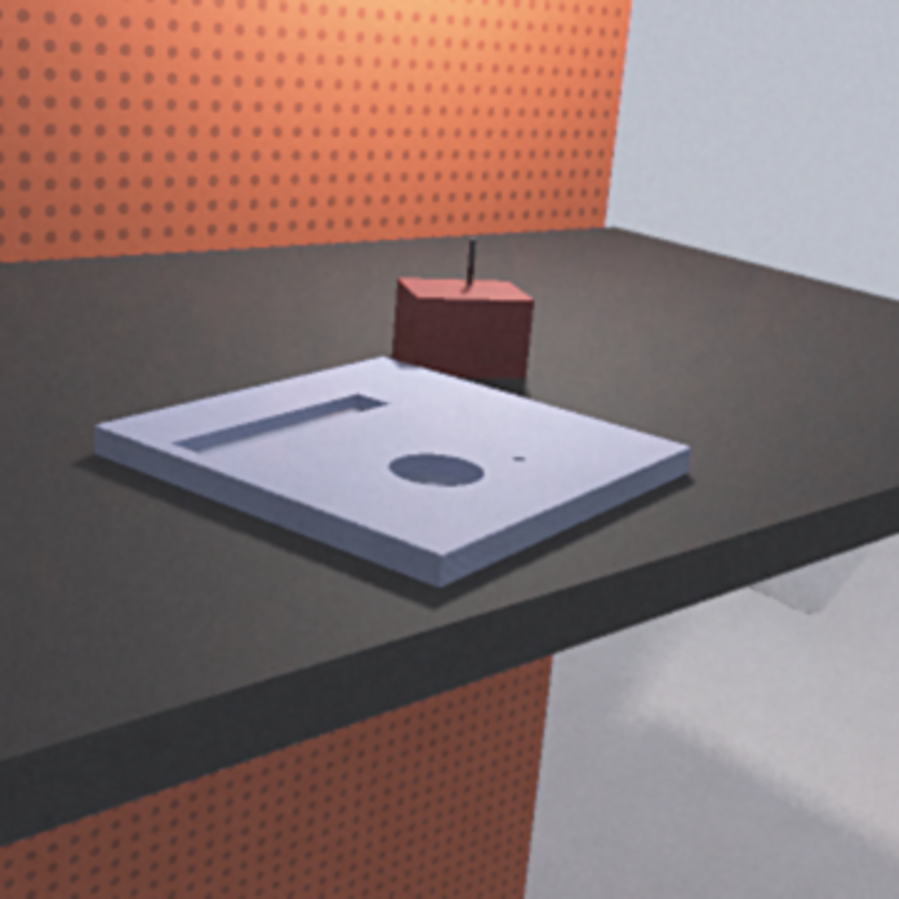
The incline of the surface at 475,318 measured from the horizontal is 90 deg.
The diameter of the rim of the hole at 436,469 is 45 mm.
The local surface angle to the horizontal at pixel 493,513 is 0 deg.
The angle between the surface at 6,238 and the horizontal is 90 deg.
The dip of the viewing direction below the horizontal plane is 19 deg.
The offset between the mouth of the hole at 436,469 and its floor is 11 mm.
